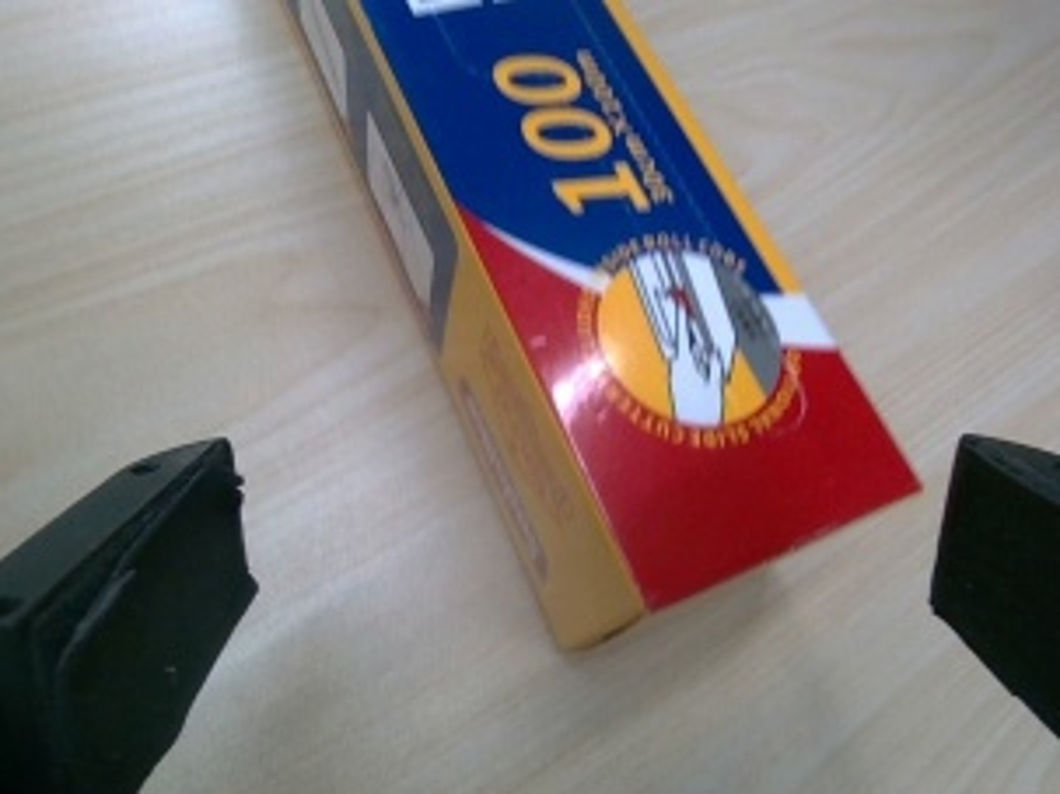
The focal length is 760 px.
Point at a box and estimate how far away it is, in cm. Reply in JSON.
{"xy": [680, 438], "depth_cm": 12.7}
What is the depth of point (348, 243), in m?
0.17
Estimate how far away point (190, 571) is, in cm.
8.0
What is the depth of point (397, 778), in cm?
13.4
